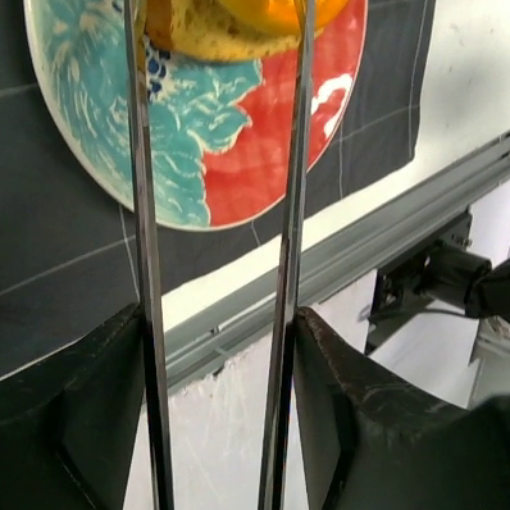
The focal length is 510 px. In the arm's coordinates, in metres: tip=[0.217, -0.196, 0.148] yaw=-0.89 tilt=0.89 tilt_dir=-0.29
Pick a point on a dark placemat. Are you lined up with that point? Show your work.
Dark placemat: at (30, 245)
Where the gripper would land if lowered vertically: (26, 213)
Error right in the picture ~ -0.001 m
Error up in the picture ~ -0.016 m
Picture right, in the arm's axes = (cos(yaw), sin(yaw)) = (cos(-0.89), sin(-0.89)) = (0.629, -0.777)
Picture up, in the arm's axes = (-sin(yaw), cos(yaw)) = (0.777, 0.629)
Move = error right * picture right + error up * picture up = -0.001 * (0.629, -0.777) + (-0.016) * (0.777, 0.629) = (-0.013, -0.009) m
Target = tip + move = (0.217, -0.196) + (-0.013, -0.009) = (0.204, -0.205) m
Distance to move = sqrt((-0.013)**2 + (-0.009)**2) = 0.016 m
Lined up (within 0.02 m)? 0.016 < 0.02, so yes
